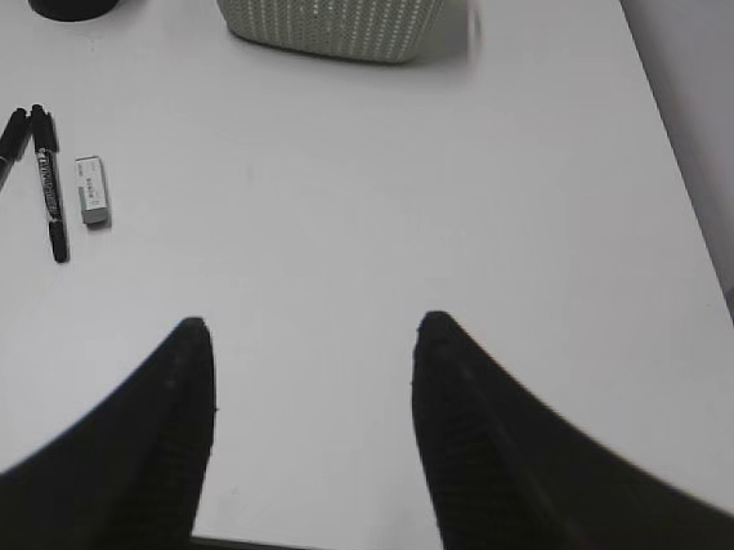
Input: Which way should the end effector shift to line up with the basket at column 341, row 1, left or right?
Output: Should be right.
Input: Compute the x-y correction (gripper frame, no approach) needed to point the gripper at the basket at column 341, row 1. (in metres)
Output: The alignment correction needed for the basket at column 341, row 1 in the tool frame is 0.025 m to the right and 0.036 m up.
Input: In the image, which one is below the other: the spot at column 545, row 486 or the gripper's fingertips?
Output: In the image, the spot at column 545, row 486 is below the gripper's fingertips.
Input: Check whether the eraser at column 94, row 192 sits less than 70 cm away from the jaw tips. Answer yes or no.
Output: Yes
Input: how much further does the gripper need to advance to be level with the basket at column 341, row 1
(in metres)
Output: 0.391 m in the pointing direction.
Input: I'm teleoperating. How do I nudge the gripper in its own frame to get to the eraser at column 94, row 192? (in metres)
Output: Move 0.135 m to the left, 0.067 m down and 0.276 m forward.
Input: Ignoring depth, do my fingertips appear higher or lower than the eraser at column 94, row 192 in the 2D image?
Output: In the 2D image, the fingertips appear lower than the eraser at column 94, row 192.
